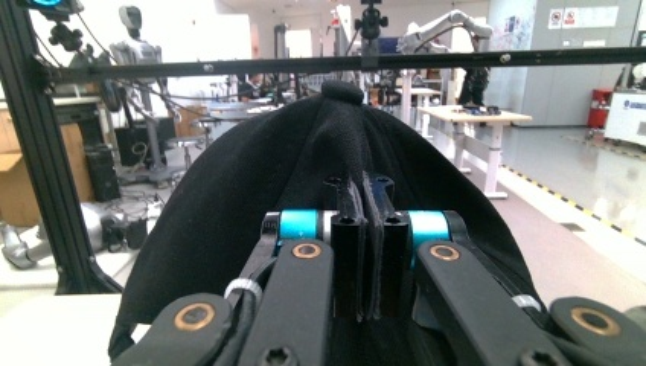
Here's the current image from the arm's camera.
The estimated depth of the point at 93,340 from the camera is 0.42 metres.
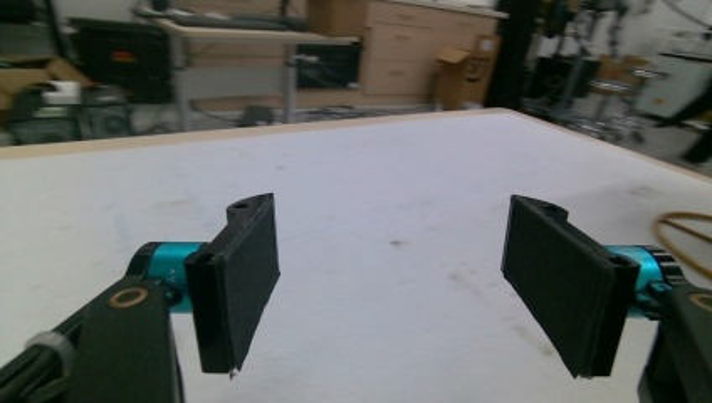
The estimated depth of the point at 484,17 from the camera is 3.40 metres.
